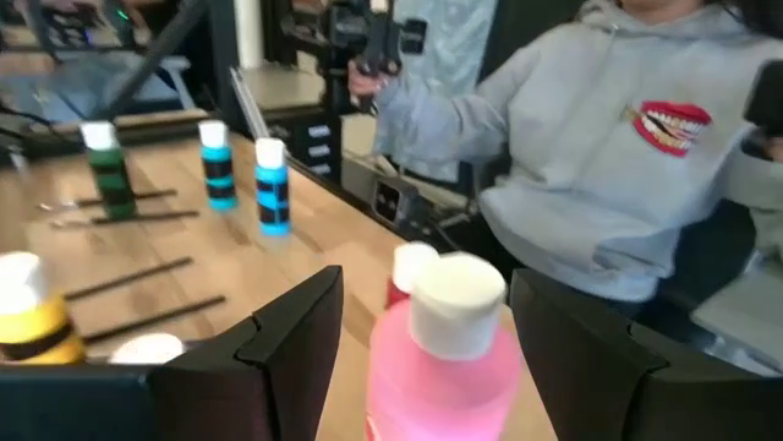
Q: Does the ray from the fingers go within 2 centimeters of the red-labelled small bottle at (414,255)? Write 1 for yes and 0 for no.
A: 0
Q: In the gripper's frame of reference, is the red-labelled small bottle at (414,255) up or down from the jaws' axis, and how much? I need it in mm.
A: down: 46 millimeters
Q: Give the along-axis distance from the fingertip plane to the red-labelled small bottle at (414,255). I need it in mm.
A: roughly 126 millimeters
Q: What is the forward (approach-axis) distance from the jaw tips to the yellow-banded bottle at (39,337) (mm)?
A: roughly 83 millimeters
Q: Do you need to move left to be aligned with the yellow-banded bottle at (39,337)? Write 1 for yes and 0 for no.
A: 1
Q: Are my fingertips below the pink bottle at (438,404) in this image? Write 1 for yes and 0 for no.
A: 0
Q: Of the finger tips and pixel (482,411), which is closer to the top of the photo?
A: the finger tips
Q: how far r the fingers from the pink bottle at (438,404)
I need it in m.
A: roughly 0.032 meters
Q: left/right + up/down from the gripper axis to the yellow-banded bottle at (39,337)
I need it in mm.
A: left: 204 millimeters, down: 76 millimeters
